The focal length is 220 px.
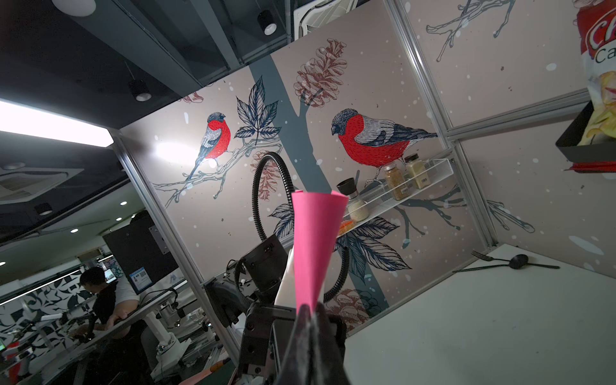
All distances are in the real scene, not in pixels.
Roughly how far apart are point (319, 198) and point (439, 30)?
2.741ft

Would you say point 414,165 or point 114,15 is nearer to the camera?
point 414,165

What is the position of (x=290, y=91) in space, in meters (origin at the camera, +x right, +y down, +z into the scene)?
(-0.065, -0.322, 0.756)

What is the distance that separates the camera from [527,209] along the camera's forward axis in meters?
0.674

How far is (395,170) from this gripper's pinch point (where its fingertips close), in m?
0.668

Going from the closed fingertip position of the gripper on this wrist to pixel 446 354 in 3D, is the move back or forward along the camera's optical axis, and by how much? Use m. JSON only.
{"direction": "forward", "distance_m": 0.443}

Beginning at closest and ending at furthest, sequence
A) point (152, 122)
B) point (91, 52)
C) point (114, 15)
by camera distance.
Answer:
point (152, 122), point (114, 15), point (91, 52)

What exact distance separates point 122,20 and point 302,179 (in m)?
2.345

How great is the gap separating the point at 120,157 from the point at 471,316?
3.685 ft

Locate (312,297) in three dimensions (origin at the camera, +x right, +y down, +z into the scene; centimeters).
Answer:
(0.2, 4.4, 9.4)

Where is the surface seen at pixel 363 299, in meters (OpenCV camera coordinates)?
(0.207, 0.386, 0.821)

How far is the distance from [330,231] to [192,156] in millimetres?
766

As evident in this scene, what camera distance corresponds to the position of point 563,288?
541 millimetres

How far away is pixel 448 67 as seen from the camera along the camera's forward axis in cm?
69.0

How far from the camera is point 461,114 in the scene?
28.29 inches

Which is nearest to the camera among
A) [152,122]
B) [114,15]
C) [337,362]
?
[337,362]

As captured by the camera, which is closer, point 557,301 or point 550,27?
point 550,27

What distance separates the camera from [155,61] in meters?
2.470

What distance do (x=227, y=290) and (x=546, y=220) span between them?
89.0cm

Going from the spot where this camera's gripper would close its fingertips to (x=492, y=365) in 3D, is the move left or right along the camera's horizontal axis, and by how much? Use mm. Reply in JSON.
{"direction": "right", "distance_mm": 395}

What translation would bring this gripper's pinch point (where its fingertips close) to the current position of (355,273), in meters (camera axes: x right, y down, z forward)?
(0.172, 0.243, 0.721)

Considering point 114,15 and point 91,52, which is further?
point 91,52

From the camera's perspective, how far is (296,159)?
77.2cm

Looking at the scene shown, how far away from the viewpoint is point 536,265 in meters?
0.637

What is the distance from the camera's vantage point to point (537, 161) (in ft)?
1.922

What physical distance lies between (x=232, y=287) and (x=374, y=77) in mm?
762

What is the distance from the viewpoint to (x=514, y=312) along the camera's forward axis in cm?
54.6
